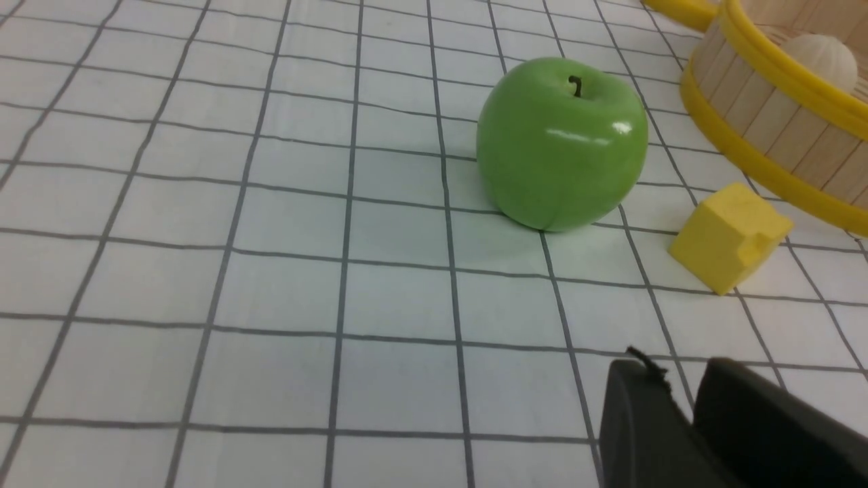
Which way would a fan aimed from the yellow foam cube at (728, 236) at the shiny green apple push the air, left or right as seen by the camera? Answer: Left
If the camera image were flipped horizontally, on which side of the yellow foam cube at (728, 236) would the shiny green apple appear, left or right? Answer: Right
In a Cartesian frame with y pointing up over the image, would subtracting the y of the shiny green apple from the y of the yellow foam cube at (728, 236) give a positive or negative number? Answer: Negative
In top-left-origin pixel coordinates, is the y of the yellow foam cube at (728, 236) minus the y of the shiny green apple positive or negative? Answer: Positive
